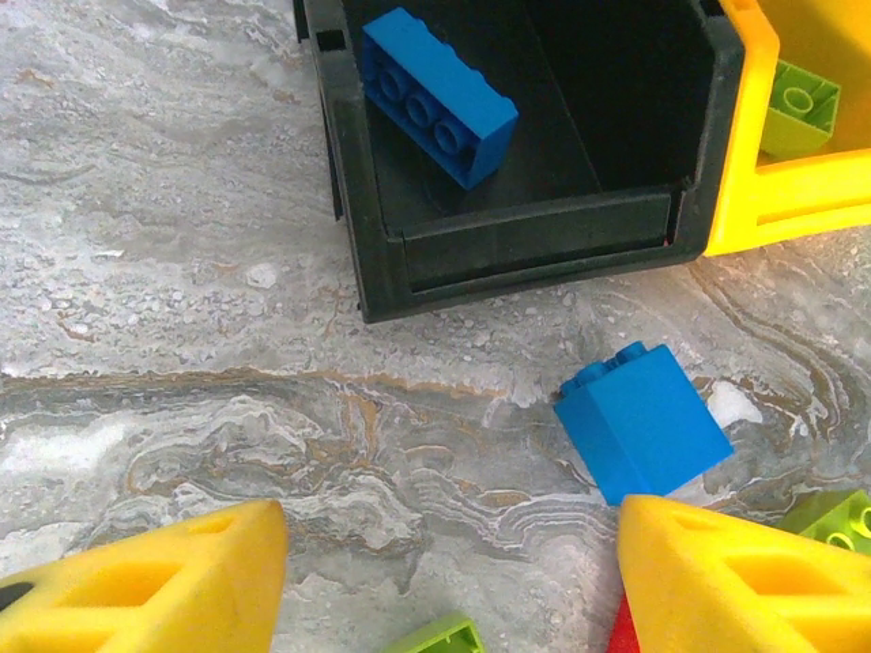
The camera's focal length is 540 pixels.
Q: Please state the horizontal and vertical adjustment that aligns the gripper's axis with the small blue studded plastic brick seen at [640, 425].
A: Right 5.7 cm; down 2.3 cm
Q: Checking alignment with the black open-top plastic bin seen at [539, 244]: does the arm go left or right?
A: Right
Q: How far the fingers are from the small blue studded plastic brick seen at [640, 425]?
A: 8.8 cm
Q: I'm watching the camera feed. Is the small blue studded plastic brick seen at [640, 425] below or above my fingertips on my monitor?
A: Above
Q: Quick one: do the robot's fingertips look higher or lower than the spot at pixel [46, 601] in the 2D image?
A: Higher
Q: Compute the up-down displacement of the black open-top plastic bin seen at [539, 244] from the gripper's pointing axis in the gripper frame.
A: Up 2.3 cm
